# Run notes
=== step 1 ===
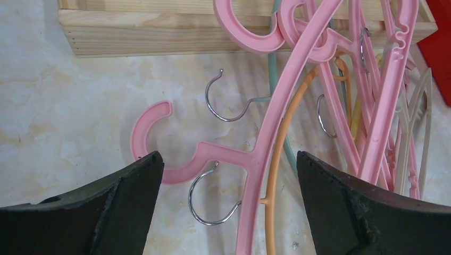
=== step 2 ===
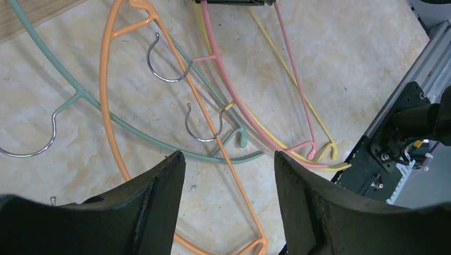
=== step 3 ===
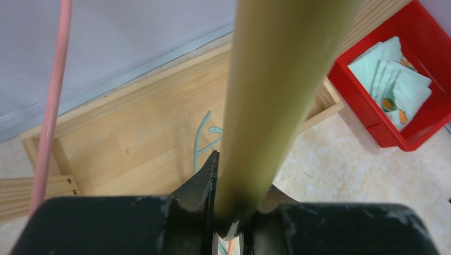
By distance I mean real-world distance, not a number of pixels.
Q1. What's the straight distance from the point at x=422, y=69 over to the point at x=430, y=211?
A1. Looks like 0.354 m.

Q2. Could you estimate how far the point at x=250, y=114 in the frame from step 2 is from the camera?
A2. Somewhere near 0.328 m.

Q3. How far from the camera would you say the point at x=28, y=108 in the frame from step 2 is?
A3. Roughly 0.247 m.

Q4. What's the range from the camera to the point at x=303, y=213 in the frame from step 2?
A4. Looks like 0.092 m.

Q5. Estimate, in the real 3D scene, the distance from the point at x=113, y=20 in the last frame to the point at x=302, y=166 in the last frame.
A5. 0.453 m or so.

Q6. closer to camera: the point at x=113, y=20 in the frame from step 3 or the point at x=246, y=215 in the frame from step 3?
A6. The point at x=246, y=215 in the frame from step 3 is in front.

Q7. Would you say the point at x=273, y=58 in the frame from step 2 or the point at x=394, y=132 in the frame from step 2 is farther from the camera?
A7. My answer is the point at x=394, y=132 in the frame from step 2.

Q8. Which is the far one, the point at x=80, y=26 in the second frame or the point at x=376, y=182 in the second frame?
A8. The point at x=376, y=182 in the second frame.

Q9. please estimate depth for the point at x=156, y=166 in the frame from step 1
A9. Depth: 0.135 m.

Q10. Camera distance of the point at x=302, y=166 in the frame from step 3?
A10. The point at x=302, y=166 in the frame from step 3 sits about 0.494 m away.

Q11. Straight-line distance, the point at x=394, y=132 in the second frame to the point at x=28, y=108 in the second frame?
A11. roughly 0.556 m

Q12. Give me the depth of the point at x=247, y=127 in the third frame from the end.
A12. About 0.285 m.

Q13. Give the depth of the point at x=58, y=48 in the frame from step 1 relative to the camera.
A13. 0.238 m.

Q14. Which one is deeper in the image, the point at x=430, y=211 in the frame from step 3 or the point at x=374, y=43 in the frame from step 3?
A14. the point at x=374, y=43 in the frame from step 3

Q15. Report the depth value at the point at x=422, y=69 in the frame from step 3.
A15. The point at x=422, y=69 in the frame from step 3 sits about 0.595 m away.

